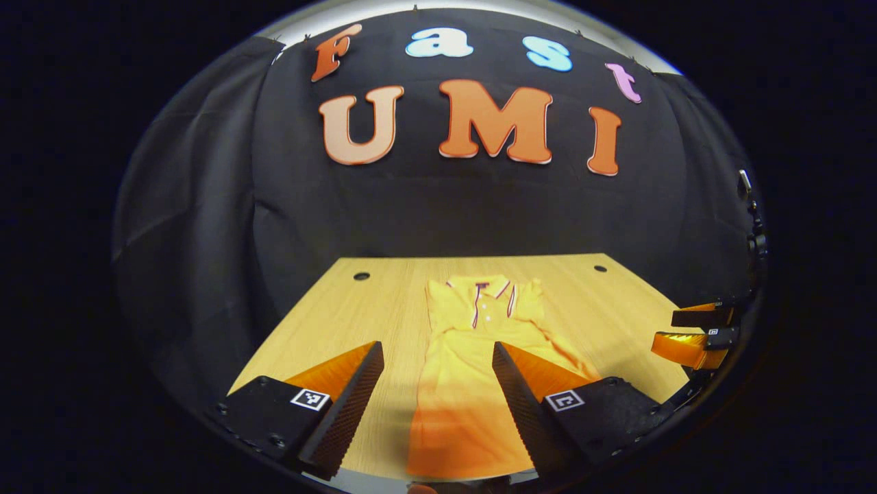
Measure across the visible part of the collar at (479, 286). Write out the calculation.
Real size ~ 16.2 cm
Opposite edges: (451, 286), (510, 286)
Apparent size = 510 - 451 = 59 px
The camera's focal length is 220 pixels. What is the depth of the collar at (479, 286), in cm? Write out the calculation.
Depth = focal length * real size / apparent size = 220 * 16.2 / 59 = 60.4 cm
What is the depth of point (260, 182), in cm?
60.0
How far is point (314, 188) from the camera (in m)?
0.673
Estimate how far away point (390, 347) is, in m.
0.386
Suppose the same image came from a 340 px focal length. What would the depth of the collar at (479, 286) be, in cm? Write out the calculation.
Depth = focal length * real size / apparent size = 340 * 16.2 / 59 = 93.4 cm
